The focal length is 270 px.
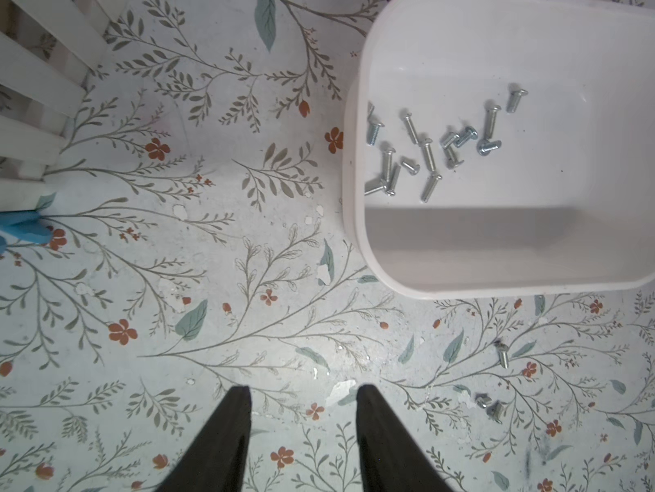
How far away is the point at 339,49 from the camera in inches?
7.97

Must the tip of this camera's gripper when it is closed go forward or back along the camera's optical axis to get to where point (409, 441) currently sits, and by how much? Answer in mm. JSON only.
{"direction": "back", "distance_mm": 25}

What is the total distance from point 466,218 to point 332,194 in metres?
0.115

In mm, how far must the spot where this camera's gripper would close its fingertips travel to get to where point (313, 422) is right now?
167

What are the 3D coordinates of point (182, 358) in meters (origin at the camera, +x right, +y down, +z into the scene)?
(-0.111, 0.081, 0.205)

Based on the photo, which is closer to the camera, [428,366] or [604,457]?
[428,366]

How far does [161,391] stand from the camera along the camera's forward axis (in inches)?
8.05

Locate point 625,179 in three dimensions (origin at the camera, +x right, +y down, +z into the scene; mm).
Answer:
(245, -51, 245)

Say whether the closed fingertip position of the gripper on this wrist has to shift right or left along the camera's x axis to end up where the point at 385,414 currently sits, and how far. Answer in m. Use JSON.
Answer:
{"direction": "right", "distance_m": 0.022}

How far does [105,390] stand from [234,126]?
206 millimetres

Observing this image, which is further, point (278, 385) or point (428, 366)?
point (428, 366)

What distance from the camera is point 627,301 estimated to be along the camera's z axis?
289 mm

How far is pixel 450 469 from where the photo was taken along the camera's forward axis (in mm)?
273

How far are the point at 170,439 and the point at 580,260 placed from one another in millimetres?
358

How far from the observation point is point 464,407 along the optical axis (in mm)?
267

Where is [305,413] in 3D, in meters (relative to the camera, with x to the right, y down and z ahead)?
(-0.019, 0.132, 0.233)

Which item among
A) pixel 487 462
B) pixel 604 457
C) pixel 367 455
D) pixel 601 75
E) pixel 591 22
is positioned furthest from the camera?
pixel 604 457

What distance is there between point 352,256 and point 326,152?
0.078 meters

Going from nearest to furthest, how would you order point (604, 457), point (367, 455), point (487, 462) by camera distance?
point (367, 455) → point (487, 462) → point (604, 457)

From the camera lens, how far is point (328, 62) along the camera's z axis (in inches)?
7.95

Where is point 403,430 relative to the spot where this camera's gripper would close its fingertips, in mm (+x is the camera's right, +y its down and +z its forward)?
(26, -5, -22)

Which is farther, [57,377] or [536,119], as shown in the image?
[536,119]

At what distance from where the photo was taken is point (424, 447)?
0.861 ft

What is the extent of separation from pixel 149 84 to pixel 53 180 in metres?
0.087

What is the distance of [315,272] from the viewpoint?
21.9 cm

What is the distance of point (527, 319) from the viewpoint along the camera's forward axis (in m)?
0.268

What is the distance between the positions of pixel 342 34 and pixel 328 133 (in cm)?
6.6
